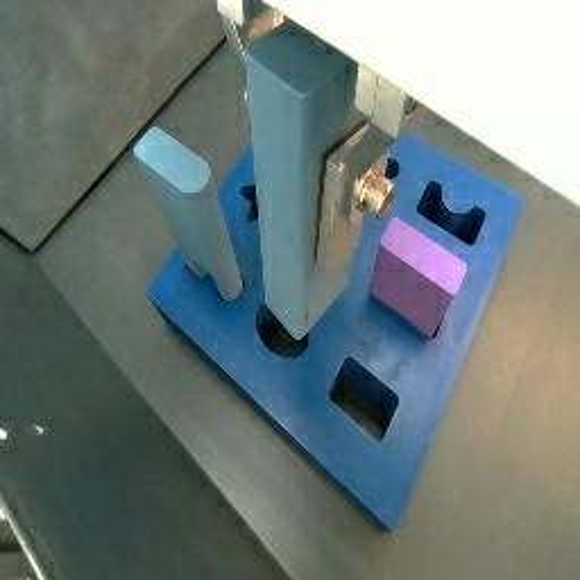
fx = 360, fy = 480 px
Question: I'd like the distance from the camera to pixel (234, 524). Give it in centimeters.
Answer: 26.1 cm.

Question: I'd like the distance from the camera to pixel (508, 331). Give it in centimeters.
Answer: 30.4 cm.

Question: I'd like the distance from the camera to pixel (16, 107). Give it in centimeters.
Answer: 36.0 cm.

